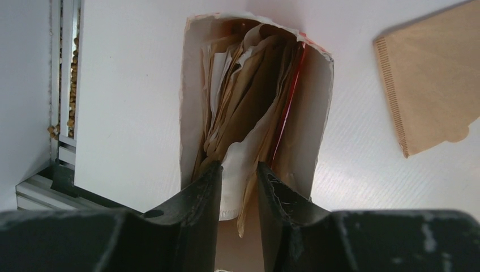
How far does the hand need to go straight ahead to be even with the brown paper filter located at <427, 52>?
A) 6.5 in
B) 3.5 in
B
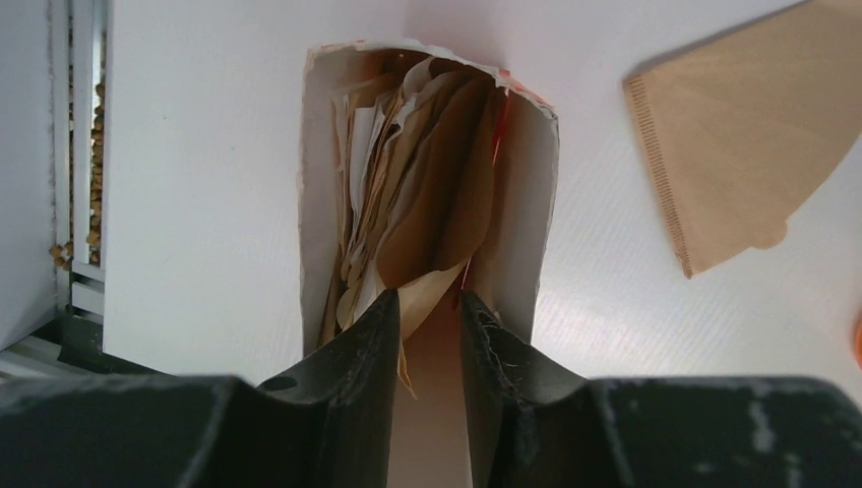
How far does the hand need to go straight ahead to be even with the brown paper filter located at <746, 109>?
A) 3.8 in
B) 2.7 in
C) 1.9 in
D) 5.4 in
A
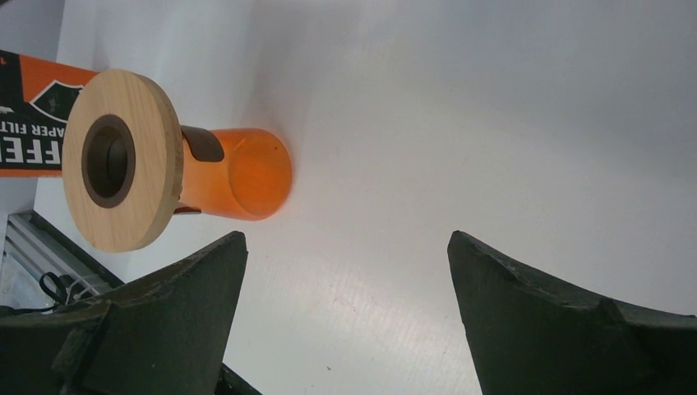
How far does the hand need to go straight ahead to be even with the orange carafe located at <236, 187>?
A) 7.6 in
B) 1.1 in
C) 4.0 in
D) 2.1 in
C
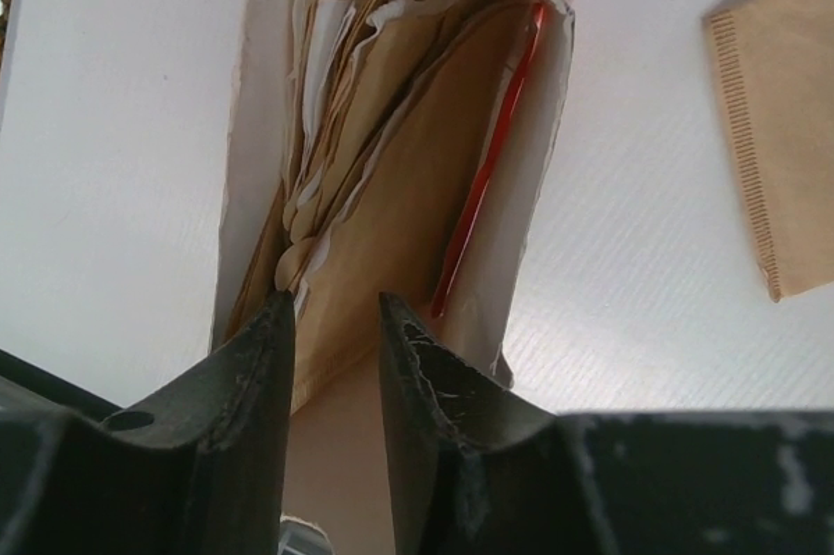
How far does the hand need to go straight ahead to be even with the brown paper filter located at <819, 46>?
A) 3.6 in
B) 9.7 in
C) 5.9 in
A
